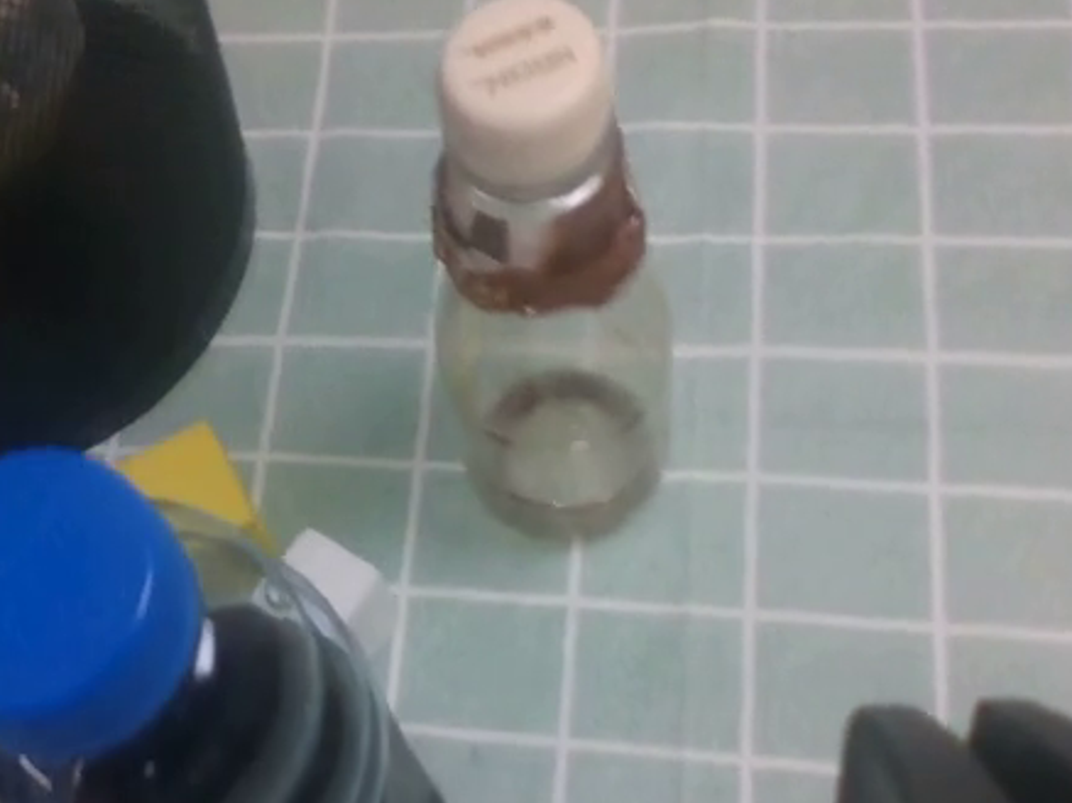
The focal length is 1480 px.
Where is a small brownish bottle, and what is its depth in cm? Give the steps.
Location: (554, 321)
Edges: (447, 269), (645, 264)
Apparent size = sqrt((645 - 447)^2 + (269 - 264)^2) = 198 px
Actual size ≈ 4.3 cm
Distance from the camera = focal length * actual size / apparent size = 1480 * 4.3 / 198 = 32.1 cm
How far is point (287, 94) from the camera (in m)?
0.509
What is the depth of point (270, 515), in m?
0.443
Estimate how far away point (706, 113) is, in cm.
47.6
